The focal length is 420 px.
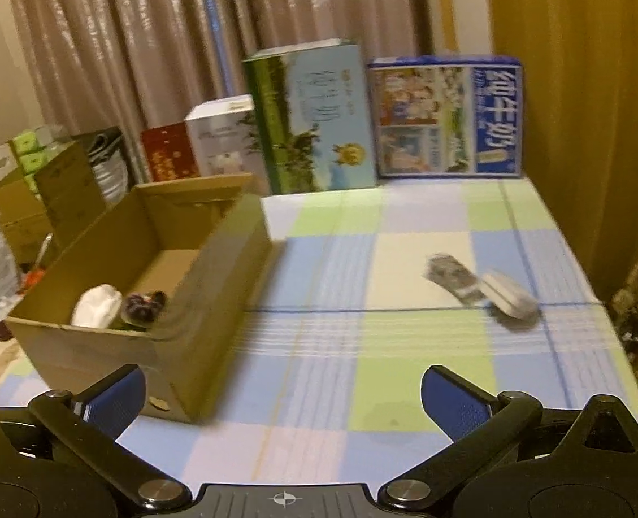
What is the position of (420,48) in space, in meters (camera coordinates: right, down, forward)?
(0.402, -0.808, 1.459)

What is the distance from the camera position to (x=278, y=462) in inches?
14.03

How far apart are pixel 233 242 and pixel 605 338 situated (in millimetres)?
471

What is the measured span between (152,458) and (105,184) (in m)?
1.504

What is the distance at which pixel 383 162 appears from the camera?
796 millimetres

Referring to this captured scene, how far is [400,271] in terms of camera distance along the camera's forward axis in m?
0.575

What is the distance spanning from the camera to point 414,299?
0.525 metres

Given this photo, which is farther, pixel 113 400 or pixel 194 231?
pixel 194 231

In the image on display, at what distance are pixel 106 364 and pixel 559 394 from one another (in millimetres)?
454

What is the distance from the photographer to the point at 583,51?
2.194ft

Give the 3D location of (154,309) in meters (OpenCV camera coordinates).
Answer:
(-0.195, 0.060, 0.474)

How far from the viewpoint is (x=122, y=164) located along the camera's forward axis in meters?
1.674

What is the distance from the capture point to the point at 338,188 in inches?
31.43

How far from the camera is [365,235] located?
66.0 centimetres

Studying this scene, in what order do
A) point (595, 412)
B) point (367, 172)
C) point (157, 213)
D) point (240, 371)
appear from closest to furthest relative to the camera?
point (595, 412), point (240, 371), point (157, 213), point (367, 172)

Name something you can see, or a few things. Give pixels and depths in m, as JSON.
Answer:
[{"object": "checked tablecloth", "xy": [341, 329], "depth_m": 0.501}, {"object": "grey patterned packet", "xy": [451, 275], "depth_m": 0.514}, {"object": "open cardboard box", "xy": [194, 334], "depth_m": 0.410}]

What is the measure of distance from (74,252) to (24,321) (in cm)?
14.9

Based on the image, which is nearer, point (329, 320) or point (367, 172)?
point (329, 320)
